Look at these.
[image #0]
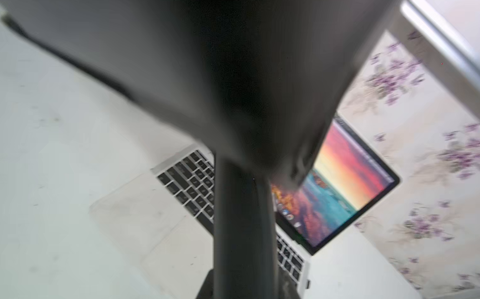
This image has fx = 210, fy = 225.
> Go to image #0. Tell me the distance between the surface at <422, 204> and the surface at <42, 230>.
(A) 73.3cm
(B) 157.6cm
(A)
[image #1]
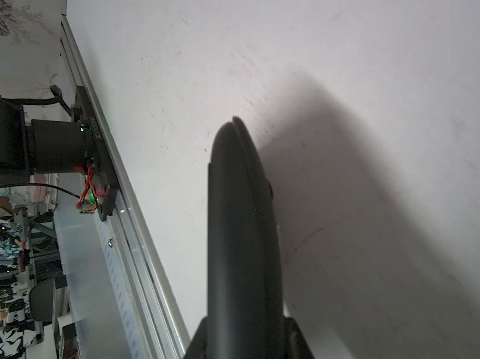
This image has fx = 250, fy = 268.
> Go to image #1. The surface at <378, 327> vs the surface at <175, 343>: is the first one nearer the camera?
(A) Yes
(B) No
(A)
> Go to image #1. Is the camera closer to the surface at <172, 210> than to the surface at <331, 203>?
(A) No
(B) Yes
(A)
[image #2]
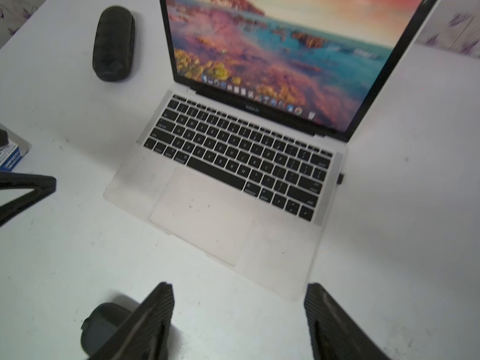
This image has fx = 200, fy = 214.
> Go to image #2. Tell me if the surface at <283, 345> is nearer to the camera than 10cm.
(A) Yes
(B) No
(B)
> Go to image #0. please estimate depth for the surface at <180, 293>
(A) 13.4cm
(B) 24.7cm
(B)
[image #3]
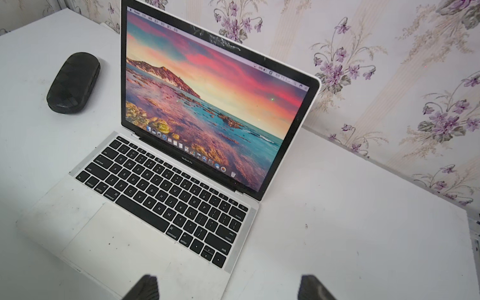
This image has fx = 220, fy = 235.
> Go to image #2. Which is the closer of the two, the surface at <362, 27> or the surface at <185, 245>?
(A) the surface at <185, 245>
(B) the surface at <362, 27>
(B)
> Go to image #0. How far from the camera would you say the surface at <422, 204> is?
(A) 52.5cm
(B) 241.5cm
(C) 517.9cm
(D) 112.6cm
(A)
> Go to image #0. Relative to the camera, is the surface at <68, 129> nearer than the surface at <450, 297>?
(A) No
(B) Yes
(B)
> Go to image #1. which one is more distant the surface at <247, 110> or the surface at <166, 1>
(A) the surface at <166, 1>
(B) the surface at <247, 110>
(A)
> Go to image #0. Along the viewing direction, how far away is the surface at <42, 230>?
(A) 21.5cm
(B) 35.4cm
(A)
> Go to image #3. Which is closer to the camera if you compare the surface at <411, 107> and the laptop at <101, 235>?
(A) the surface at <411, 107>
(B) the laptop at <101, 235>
(B)
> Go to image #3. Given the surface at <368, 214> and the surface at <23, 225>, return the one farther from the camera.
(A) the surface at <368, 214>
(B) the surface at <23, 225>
(A)
